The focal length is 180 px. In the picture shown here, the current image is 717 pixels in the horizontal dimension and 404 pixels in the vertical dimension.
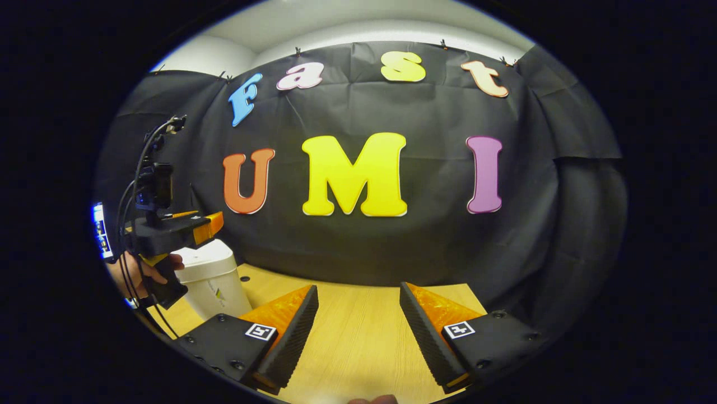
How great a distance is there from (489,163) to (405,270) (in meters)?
0.533

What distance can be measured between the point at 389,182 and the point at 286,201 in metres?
0.374

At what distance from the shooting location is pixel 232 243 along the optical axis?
70.8 centimetres

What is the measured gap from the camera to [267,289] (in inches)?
23.00

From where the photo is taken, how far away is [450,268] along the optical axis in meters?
0.590

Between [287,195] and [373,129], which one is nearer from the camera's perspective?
[373,129]

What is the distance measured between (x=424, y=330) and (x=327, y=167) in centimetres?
56.4

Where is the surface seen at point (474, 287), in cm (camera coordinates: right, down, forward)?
(49.7, 39.0, 58.5)

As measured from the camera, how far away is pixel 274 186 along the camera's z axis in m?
0.619

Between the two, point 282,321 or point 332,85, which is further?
point 332,85

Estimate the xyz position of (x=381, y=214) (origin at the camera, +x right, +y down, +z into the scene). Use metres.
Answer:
(0.070, 0.025, 0.558)

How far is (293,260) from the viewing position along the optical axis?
26.49 inches

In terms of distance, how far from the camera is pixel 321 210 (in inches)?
23.41

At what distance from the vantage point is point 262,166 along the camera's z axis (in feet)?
2.036

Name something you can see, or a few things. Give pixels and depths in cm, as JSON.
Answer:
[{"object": "wooden desktop", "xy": [358, 331], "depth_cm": 41.5}]

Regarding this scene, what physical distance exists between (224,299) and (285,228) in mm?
390

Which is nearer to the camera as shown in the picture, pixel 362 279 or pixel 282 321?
pixel 282 321

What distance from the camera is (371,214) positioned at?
56.4 cm
